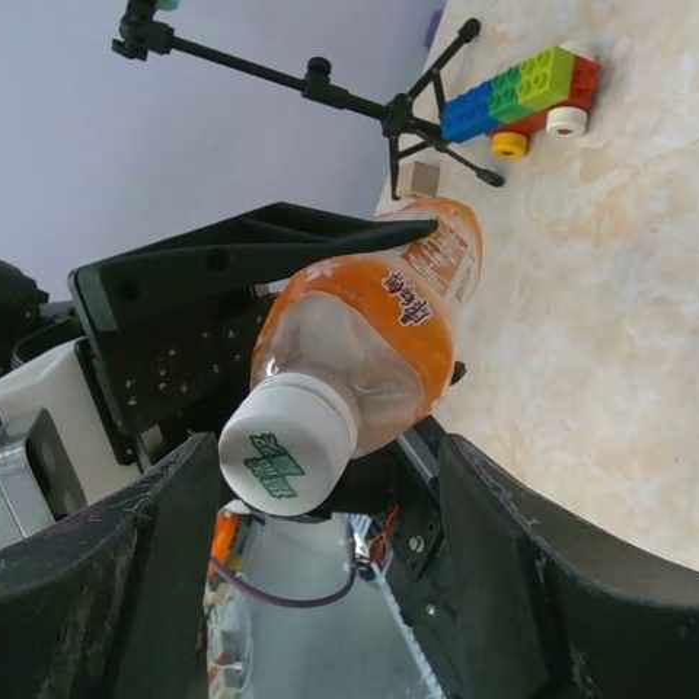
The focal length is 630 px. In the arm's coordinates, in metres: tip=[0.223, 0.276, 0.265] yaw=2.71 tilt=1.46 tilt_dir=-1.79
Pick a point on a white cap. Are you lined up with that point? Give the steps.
White cap: at (293, 430)
Going straight down, the gripper lands at: (330, 440)
Error right in the picture ≈ 0.004 m
Error up in the picture ≈ -0.001 m
Picture right, in the arm's axes = (cos(yaw), sin(yaw)) = (cos(2.71), sin(2.71)) = (-0.908, 0.418)
Picture up, in the arm's axes = (-sin(yaw), cos(yaw)) = (-0.418, -0.908)
Move = error right × picture right + error up × picture up = 0.004 × (-0.908, 0.418) + (-0.001) × (-0.418, -0.908) = (-0.003, 0.003) m
Target = tip + move = (0.223, 0.276) + (-0.003, 0.003) = (0.220, 0.279) m
Distance to move = √((-0.003)² + 0.003²) = 0.004 m
Lined up (within 0.02 m)? 0.004 < 0.02, so yes
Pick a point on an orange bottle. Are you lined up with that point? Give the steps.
Orange bottle: at (353, 357)
Going straight down, the gripper lands at: (330, 440)
Error right in the picture ≈ -0.008 m, ignoring height (the point only appears right of the landing spot because of the viewpoint)
Error up in the picture ≈ 0.028 m
Picture right, in the arm's axes = (cos(yaw), sin(yaw)) = (cos(2.71), sin(2.71)) = (-0.908, 0.418)
Picture up, in the arm's axes = (-sin(yaw), cos(yaw)) = (-0.418, -0.908)
Move = error right × picture right + error up × picture up = -0.008 × (-0.908, 0.418) + 0.028 × (-0.418, -0.908) = (-0.004, -0.029) m
Target = tip + move = (0.223, 0.276) + (-0.004, -0.029) = (0.219, 0.247) m
Distance to move = √((-0.004)² + (-0.029)²) = 0.029 m
Lined up (within 0.02 m)? 0.029 ≥ 0.02, so no
